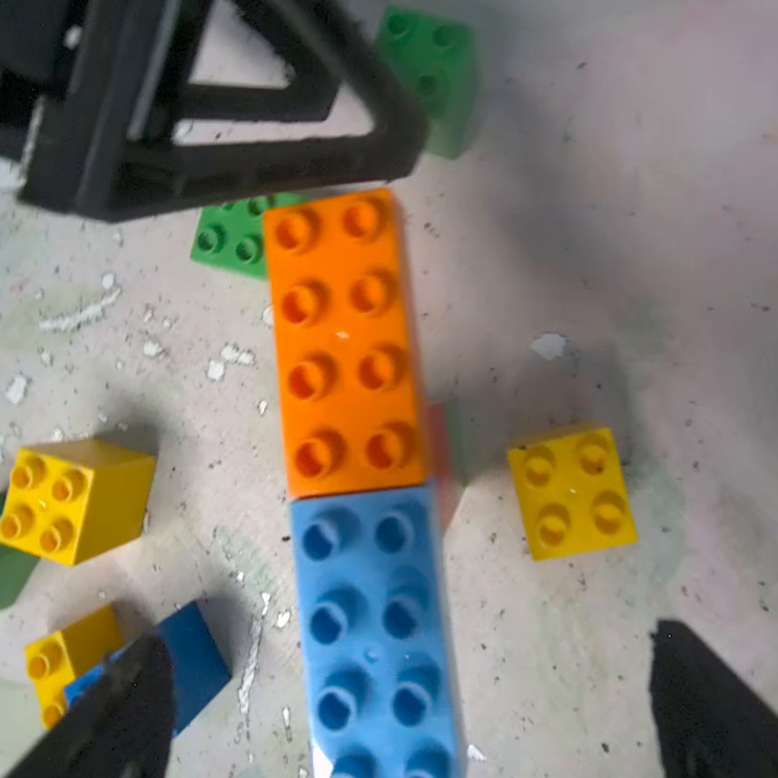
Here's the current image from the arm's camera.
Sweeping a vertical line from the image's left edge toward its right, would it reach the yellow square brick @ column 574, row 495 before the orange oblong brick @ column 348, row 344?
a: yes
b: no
b
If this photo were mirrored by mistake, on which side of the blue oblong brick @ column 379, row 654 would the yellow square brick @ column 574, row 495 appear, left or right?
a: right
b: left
b
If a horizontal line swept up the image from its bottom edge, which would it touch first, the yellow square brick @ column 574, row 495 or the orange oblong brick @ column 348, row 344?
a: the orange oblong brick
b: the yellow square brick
b
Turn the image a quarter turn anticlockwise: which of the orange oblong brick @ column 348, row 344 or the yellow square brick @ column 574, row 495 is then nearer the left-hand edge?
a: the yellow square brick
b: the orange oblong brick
b
